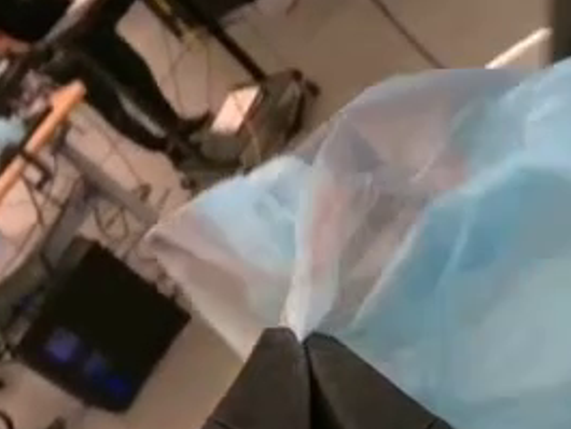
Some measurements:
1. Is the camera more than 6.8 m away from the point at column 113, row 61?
no
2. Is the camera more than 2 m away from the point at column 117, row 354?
yes
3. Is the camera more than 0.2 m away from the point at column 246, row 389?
no
